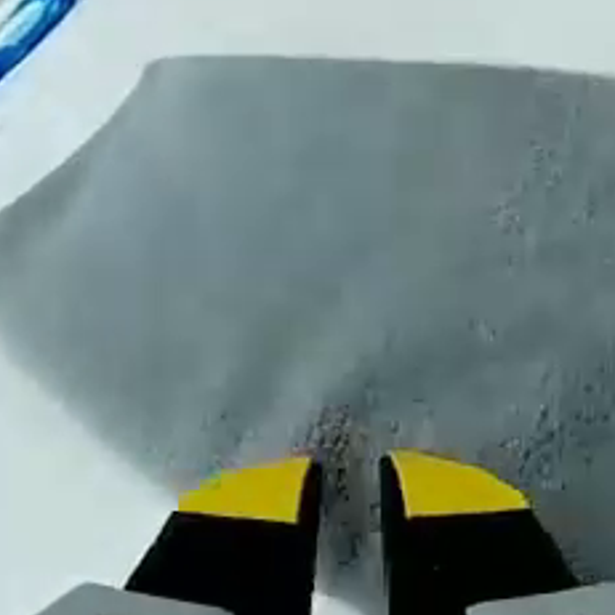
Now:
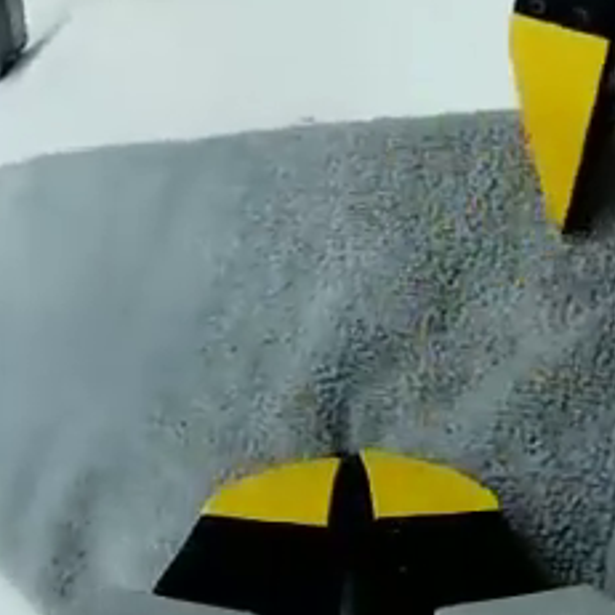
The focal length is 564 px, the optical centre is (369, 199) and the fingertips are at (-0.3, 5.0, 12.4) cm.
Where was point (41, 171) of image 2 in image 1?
[216, 68]
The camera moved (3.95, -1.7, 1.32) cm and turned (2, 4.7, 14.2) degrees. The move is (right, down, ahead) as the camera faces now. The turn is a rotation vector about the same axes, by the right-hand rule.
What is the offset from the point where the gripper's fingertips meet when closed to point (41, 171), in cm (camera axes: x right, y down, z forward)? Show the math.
Match in image 1: (216, 68)
Lens distortion: too large to triangulate
Depth by eye ~ 27.9 cm
Right of the camera ~ -18.5 cm
Down from the camera ~ -1.6 cm
Offset = (right, down, depth) - fingertips = (-18.5, -1.6, 27.9) - (-0.3, 5.0, 12.4) = (-18.2, -6.6, 15.5) cm
Between the fingers? no
